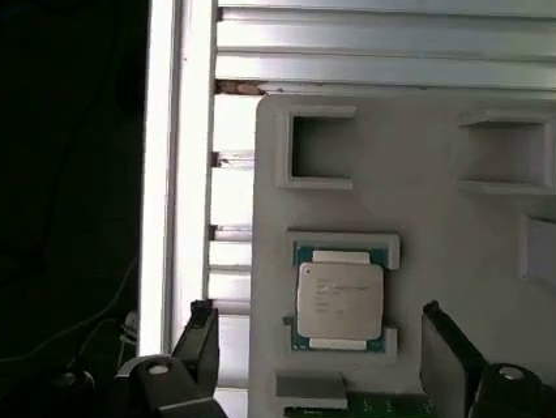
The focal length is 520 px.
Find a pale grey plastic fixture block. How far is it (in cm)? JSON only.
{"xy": [510, 148], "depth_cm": 27.1}
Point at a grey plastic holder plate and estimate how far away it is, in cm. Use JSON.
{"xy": [406, 150], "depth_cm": 27.4}
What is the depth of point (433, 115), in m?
0.274
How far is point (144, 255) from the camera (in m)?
0.281
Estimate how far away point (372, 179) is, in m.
0.274
